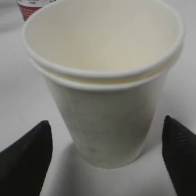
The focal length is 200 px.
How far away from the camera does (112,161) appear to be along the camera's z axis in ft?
0.387

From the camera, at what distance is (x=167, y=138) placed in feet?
0.360

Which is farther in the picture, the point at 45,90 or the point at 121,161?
the point at 45,90

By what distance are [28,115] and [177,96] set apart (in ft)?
0.403

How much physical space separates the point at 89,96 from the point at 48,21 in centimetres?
5.3

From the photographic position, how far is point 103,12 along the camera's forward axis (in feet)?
0.375

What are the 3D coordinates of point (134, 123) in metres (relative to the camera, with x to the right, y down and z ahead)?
(0.017, 0.012, 0.093)

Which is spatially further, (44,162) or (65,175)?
(65,175)

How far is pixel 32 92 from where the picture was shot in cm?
18.7

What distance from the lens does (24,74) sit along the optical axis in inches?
8.18

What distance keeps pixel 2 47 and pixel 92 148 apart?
201 millimetres

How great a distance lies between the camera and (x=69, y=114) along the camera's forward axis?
0.300 ft

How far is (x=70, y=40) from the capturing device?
4.46 inches

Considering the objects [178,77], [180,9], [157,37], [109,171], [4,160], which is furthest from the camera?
[180,9]

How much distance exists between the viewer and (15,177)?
0.255 feet

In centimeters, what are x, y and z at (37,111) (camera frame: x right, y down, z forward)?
(-5.0, 1.1, 16.9)

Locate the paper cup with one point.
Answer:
[104,78]

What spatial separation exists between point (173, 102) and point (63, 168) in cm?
9.7
